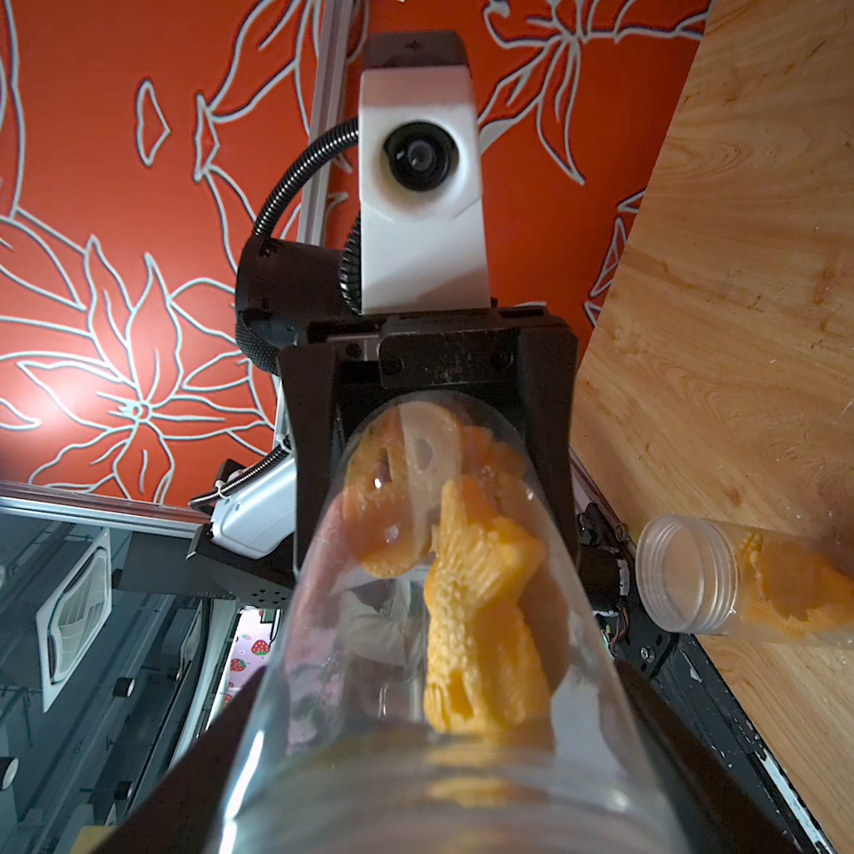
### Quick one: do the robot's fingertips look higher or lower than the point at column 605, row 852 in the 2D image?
higher

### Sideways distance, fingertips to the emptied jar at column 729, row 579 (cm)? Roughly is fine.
right 15 centimetres

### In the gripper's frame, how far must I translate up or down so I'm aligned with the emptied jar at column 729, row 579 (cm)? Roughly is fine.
down 11 centimetres

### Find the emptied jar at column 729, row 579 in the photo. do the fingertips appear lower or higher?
lower

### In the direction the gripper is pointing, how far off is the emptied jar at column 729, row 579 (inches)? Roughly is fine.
5 inches

